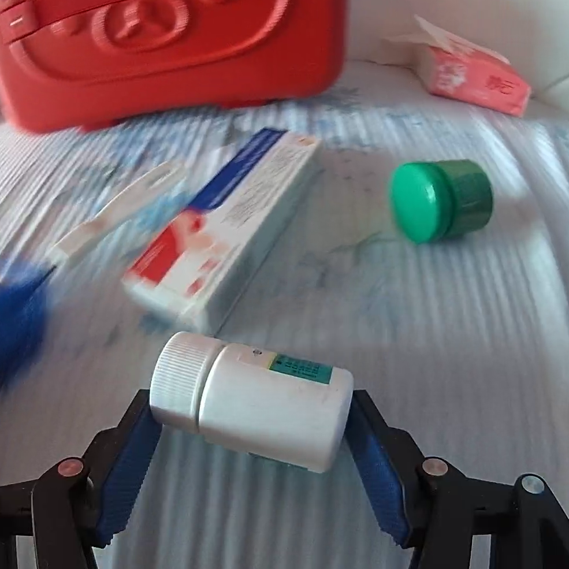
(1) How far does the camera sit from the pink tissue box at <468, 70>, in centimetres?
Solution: Around 25.2 centimetres.
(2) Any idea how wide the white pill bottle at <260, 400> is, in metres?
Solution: Around 0.032 metres.
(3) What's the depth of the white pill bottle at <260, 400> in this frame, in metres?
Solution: Around 0.097 metres.
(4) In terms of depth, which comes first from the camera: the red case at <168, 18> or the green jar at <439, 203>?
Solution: The green jar.
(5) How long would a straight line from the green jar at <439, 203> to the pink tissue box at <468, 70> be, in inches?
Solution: Around 9.8 inches.
